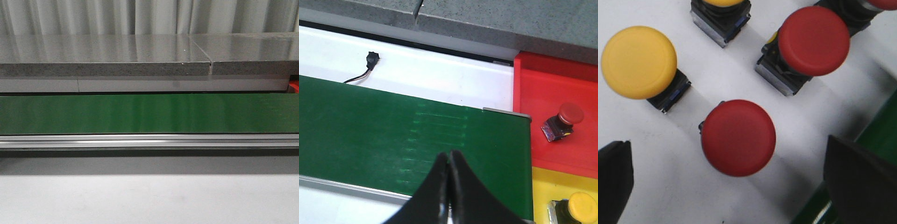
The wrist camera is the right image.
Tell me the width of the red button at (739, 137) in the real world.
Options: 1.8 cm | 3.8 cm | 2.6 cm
3.8 cm
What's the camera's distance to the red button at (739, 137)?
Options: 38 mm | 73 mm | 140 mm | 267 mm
140 mm
